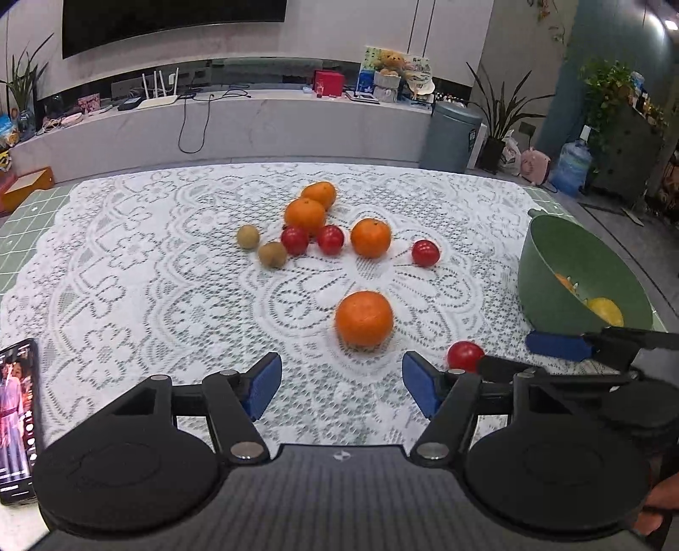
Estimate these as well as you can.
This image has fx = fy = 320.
Input: Which has the larger distance to the camera, the large lone orange at (364, 319) or pixel (115, 119)? Answer in a sentence.
Output: Between pixel (115, 119) and the large lone orange at (364, 319), the one that lies farther from the camera is pixel (115, 119).
Input: Depth comparison between pixel (349, 254) and pixel (223, 29): which is farther? Answer in a sentence.
Output: From the camera's viewpoint, the farther of pixel (349, 254) and pixel (223, 29) is pixel (223, 29).
Input: What distance separates pixel (192, 69) from the camera, in millimeters? Tell me briefly.
Output: The camera's distance to pixel (192, 69) comes out to 1248 millimetres.
